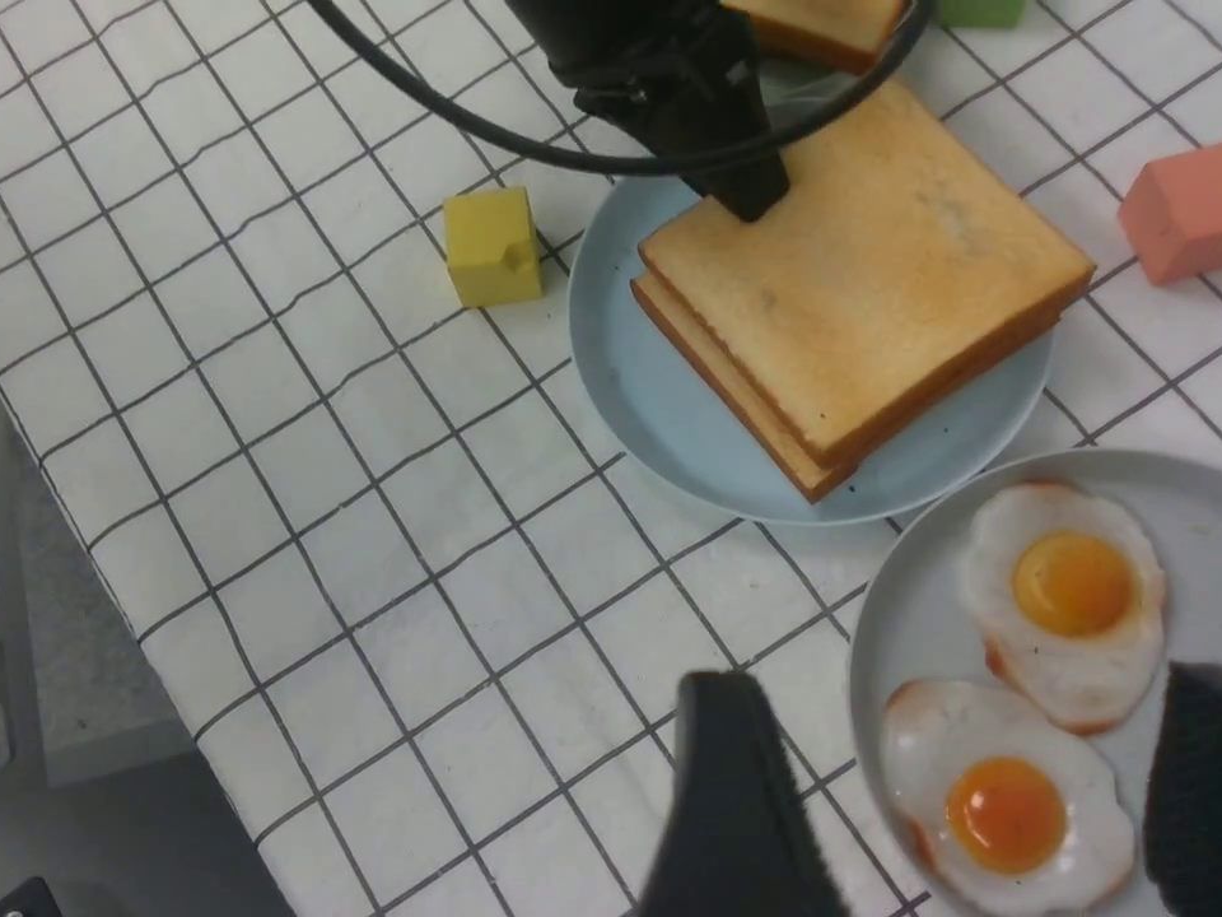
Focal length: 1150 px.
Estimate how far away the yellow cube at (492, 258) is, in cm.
47.2
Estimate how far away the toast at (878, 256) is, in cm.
41.9
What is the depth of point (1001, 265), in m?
0.415
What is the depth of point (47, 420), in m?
0.515
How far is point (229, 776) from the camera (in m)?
0.448
